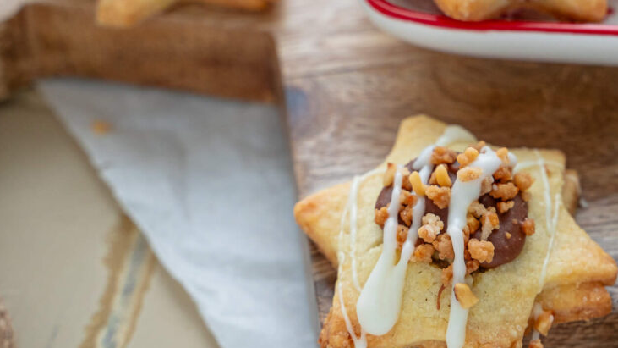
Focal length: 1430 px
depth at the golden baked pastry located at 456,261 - 28.6 centimeters
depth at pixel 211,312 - 33.3 centimeters
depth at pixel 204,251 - 34.4 centimeters
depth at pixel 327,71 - 34.6 centimeters
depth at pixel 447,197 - 28.9 centimeters
